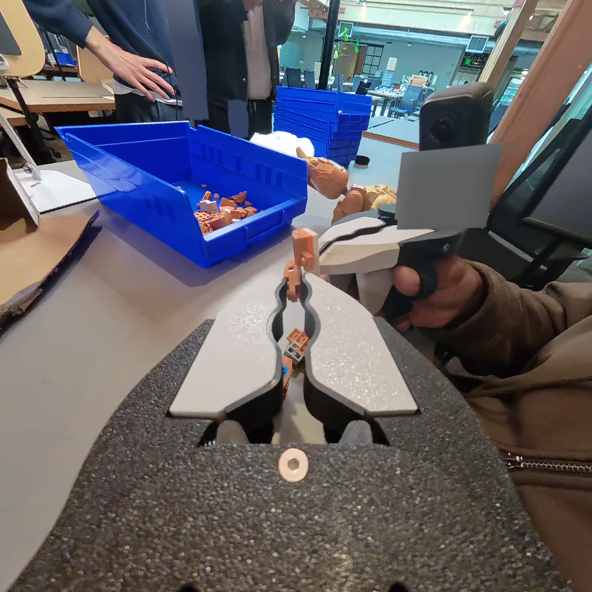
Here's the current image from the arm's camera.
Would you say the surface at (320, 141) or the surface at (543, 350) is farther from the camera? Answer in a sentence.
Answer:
My answer is the surface at (320, 141).
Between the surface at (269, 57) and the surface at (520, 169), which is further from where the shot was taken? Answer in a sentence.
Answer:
That would be the surface at (520, 169).
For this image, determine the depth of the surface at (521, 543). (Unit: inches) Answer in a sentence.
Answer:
The surface at (521, 543) sits about 1.7 inches away.
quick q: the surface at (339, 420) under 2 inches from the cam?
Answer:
No
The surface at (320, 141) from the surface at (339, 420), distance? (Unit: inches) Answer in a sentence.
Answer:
That's roughly 39.5 inches.
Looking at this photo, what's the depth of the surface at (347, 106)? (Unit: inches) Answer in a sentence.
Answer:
The surface at (347, 106) sits about 37.5 inches away.
